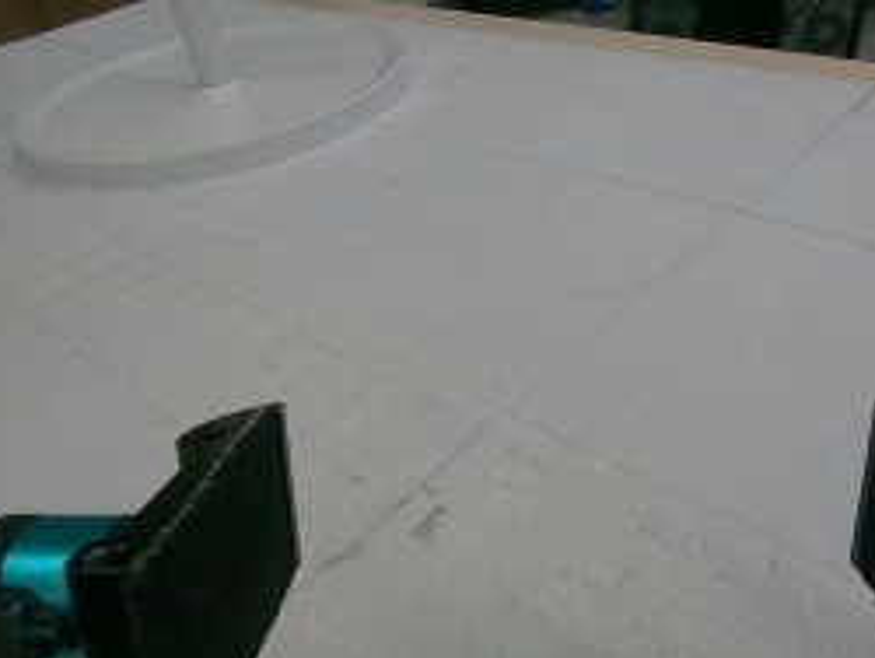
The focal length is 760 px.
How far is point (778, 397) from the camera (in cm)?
19.1
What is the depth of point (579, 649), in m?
0.145
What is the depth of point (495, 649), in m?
0.147
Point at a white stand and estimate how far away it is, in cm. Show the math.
Location: (180, 113)
Edge pixels: (24, 117), (400, 54)
Span in pixels = √((400 - 24)² + (117 - 54)²) = 381 px
True span ≈ 20.2 cm
Depth = focal length · true span / span in pixels = 760 · 20.2 / 381 = 40.3 cm
